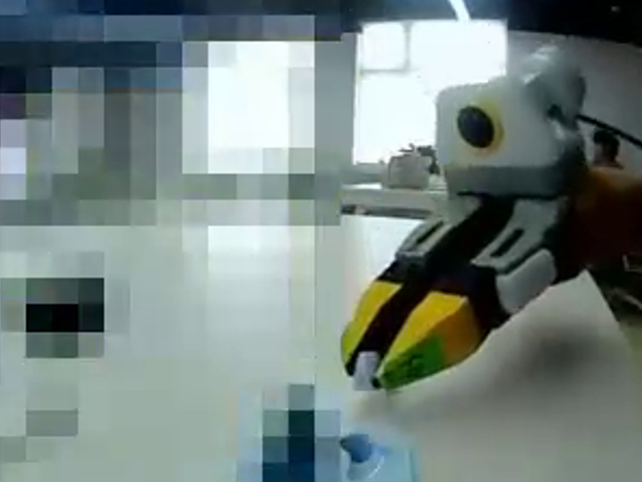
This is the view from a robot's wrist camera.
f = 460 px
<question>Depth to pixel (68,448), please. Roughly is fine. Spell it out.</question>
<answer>Fifteen centimetres</answer>
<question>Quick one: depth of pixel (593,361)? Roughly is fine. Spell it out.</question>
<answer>Twenty-three centimetres</answer>
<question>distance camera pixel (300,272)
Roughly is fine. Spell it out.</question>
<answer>Forty-five centimetres</answer>
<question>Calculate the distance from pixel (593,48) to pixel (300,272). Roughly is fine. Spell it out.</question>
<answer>Four hundred seventy-two centimetres</answer>
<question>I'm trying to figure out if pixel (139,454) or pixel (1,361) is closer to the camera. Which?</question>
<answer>Pixel (139,454)</answer>
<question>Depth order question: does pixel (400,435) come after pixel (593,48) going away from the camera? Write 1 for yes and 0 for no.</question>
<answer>0</answer>
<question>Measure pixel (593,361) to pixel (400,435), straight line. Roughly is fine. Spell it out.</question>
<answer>Fifteen centimetres</answer>
